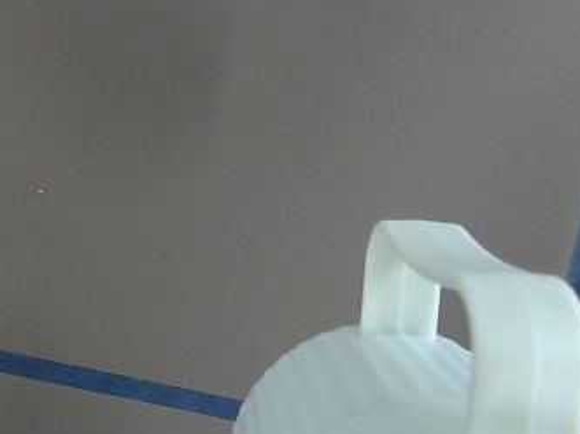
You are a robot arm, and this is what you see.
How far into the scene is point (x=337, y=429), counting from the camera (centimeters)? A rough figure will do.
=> 17 cm.
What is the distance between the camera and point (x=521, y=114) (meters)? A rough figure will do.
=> 0.39 m.
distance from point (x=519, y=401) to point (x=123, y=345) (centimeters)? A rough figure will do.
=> 23 cm.
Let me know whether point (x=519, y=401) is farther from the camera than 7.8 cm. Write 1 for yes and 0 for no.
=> 1
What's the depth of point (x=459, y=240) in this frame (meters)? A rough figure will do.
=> 0.20 m.
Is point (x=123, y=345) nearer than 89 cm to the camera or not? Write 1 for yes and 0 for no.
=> 1
